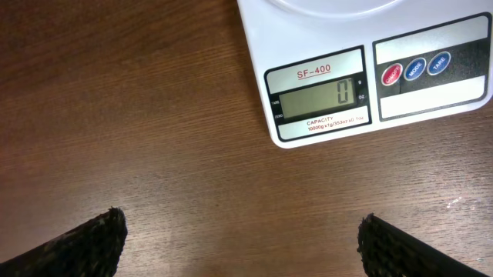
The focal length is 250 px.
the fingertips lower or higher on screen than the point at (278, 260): higher
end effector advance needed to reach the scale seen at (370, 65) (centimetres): 10
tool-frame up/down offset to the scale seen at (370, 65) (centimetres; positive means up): 4
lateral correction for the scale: right
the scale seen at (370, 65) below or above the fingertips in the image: above
